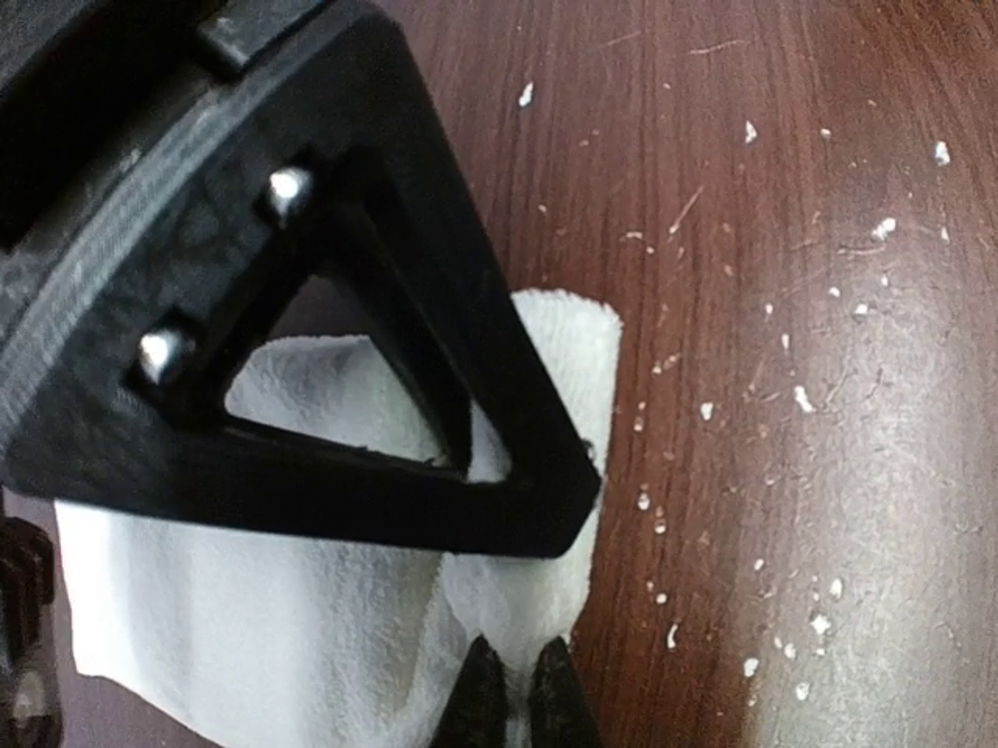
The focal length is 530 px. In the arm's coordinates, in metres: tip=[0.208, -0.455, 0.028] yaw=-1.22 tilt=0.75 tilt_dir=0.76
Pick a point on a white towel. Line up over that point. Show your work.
White towel: at (265, 639)
Where the gripper would land: (541, 645)
Gap right in the picture: about -0.074 m
Gap up in the picture: about -0.007 m
Picture right, in the arm's axes = (cos(yaw), sin(yaw)) = (cos(-1.22), sin(-1.22)) = (0.344, -0.939)
Picture up, in the arm's axes = (-sin(yaw), cos(yaw)) = (0.939, 0.344)
Move = gap right * picture right + gap up * picture up = -0.074 * (0.344, -0.939) + (-0.007) * (0.939, 0.344) = (-0.032, 0.067) m
Goal = tip + move = (0.208, -0.455) + (-0.032, 0.067) = (0.176, -0.388) m
Length of the move = sqrt((-0.032)^2 + 0.067^2) = 0.074 m
Lined up before the move (within 0.02 m)? 0.074 >= 0.02, so no
